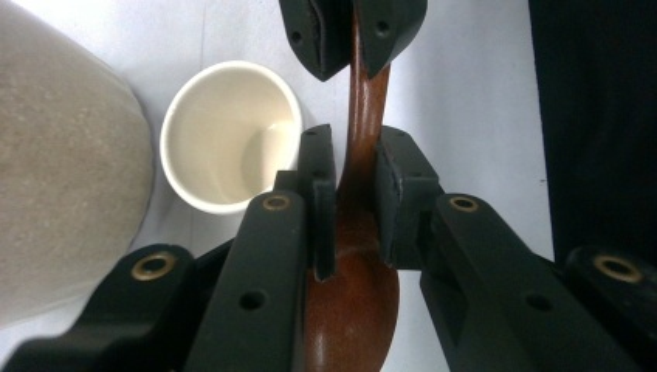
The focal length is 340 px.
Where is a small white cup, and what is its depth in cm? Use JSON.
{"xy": [233, 126], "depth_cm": 18.0}
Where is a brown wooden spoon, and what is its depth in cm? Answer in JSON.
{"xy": [352, 303], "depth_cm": 10.0}
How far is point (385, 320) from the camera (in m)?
0.104
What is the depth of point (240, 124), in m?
0.184
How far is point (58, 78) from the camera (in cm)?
14.9
